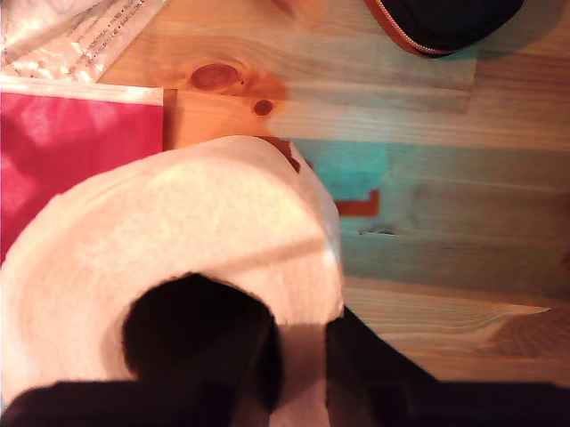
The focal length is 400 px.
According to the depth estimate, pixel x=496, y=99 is 29.4 cm from the camera.
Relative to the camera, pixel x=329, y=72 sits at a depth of 29.5 cm.
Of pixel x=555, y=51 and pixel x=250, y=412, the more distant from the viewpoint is pixel x=555, y=51.
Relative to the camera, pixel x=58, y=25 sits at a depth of 29.3 cm.
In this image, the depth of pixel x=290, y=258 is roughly 9.7 cm.
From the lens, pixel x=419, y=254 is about 31.8 cm away.
